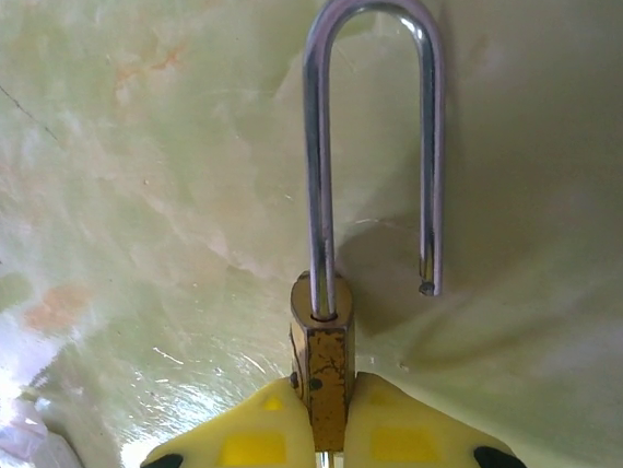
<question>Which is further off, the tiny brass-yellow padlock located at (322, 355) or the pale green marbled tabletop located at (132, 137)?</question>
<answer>pale green marbled tabletop</answer>
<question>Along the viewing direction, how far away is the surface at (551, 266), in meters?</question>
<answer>0.073</answer>
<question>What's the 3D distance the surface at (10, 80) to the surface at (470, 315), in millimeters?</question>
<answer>174</answer>
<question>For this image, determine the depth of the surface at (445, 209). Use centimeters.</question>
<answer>8.0</answer>
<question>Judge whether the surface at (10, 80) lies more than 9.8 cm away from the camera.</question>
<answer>Yes.</answer>
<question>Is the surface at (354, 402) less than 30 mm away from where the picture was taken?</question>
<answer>No.</answer>
